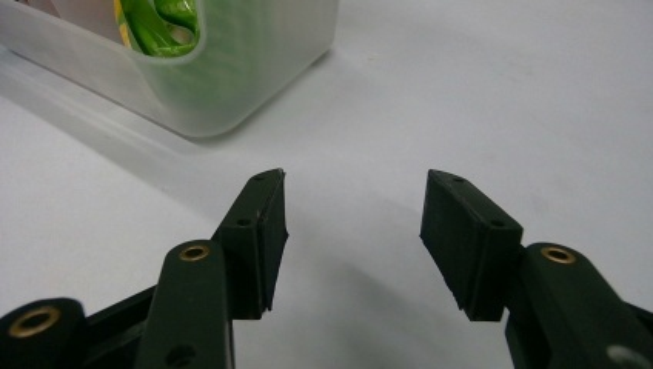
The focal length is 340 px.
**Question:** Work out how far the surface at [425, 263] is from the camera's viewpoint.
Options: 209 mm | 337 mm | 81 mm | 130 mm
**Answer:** 130 mm

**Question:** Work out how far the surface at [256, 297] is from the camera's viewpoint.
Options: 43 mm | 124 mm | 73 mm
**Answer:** 73 mm

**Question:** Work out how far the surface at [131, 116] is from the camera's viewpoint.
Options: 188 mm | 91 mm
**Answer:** 188 mm

